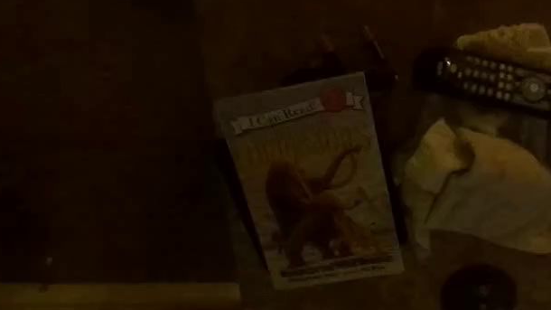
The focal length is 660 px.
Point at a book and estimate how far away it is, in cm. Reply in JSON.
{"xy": [298, 129], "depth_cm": 66.8}
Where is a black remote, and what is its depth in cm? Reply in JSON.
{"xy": [454, 73], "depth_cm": 64.5}
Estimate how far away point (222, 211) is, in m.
1.394
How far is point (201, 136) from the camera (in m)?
1.312
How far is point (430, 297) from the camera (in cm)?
83.2
